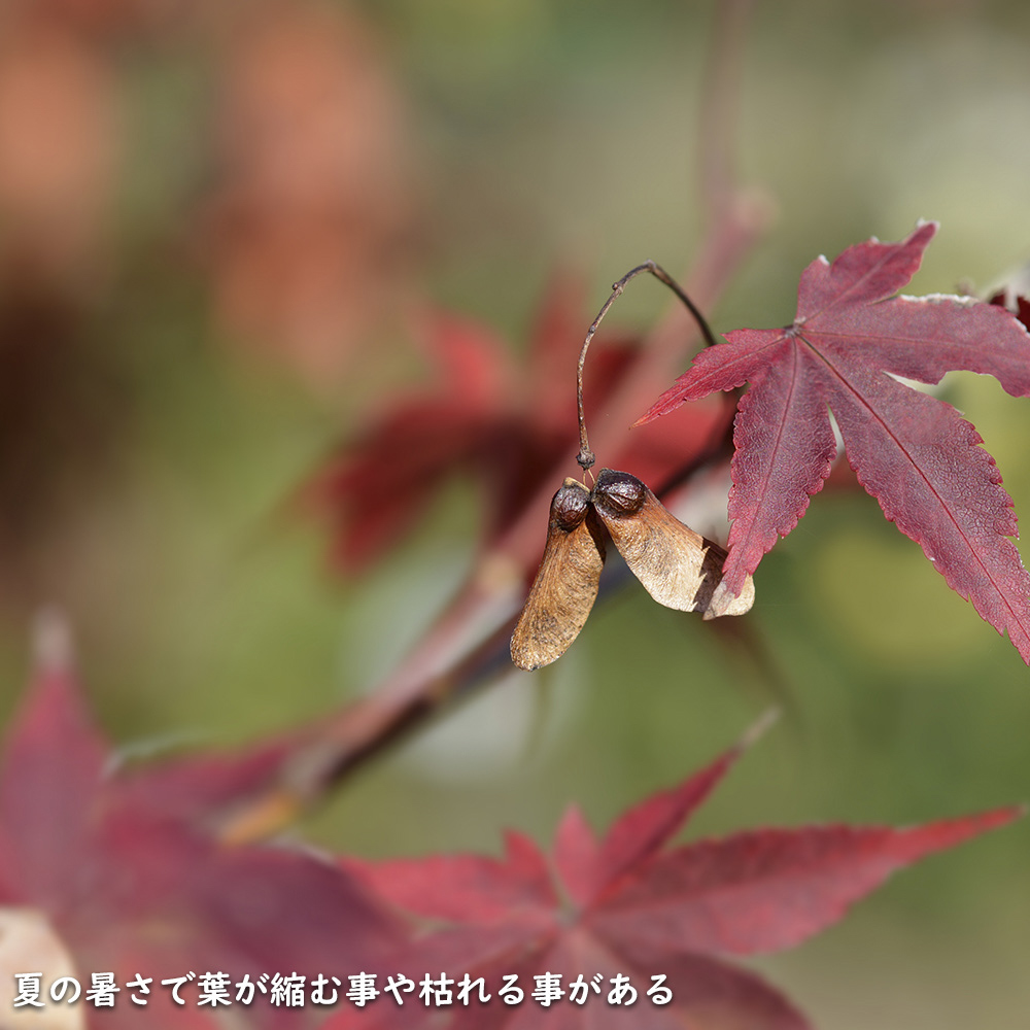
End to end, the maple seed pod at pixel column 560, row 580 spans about 1.6 cm.
